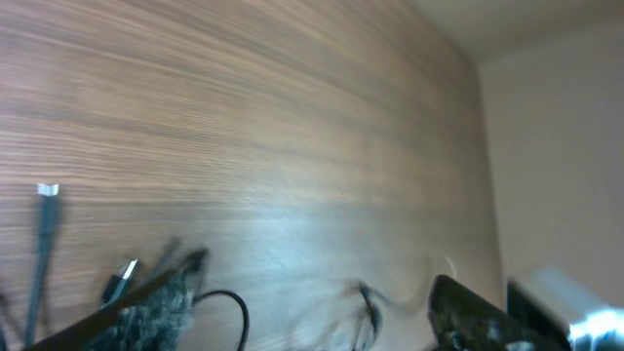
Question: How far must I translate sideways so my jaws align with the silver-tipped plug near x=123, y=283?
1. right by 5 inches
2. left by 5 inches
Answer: 2

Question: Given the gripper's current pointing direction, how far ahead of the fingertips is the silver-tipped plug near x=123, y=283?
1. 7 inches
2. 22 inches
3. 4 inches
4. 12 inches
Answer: 3

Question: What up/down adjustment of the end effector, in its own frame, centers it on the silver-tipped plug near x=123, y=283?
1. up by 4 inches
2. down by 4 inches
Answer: 2

